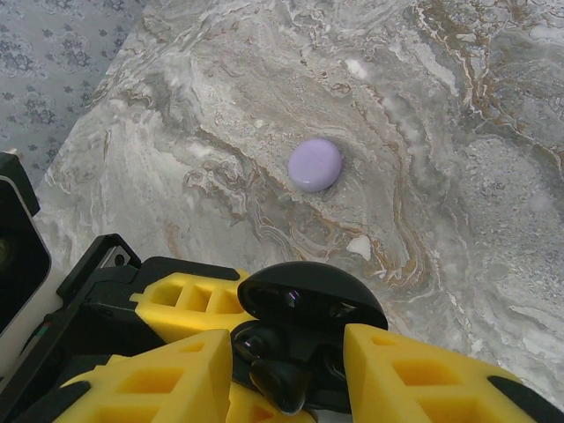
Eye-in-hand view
Depth to the marble desk @ (458, 176), please. Report lengths in meters. 0.264 meters
Please identify which of the black charging case @ (310, 300) and point (41, 75) is nearest the camera. the black charging case @ (310, 300)
Find the distance between point (180, 123) and the camera. Report lengths in meters. 0.438 meters
